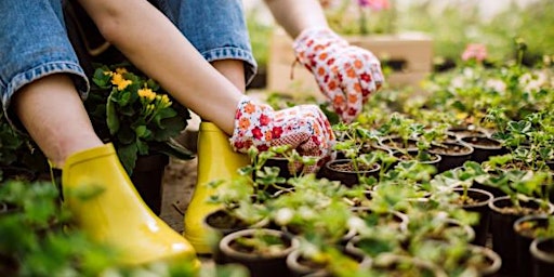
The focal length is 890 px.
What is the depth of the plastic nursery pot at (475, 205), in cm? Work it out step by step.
Endpoints: (473, 188), (473, 244)
Physical size ≈ 9.3 cm
Size in the image = 244 − 188 = 56 px
Distance from the camera = focal length × physical size / size in the image = 890 × 9.3 / 56 = 147.8 cm
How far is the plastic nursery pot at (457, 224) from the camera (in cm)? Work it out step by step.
Endpoints: (446, 218), (474, 239)
Physical size ≈ 5.0 cm
Size in the image = √((474 − 446)² + (239 − 218)²) = 35 px
Distance from the camera = focal length × physical size / size in the image = 890 × 5.0 / 35 = 127.1 cm
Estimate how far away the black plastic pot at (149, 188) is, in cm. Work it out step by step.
Endpoints: (163, 154), (154, 213)
Physical size ≈ 12.1 cm
Size in the image = √((163 − 154)² + (213 − 154)²) = 60 px
Distance from the camera = focal length × physical size / size in the image = 890 × 12.1 / 60 = 179.5 cm
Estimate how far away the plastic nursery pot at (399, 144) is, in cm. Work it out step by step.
Endpoints: (380, 142), (416, 144)
Physical size ≈ 8.0 cm
Size in the image = √((416 − 380)² + (144 − 142)²) = 36 px
Distance from the camera = focal length × physical size / size in the image = 890 × 8.0 / 36 = 197.8 cm
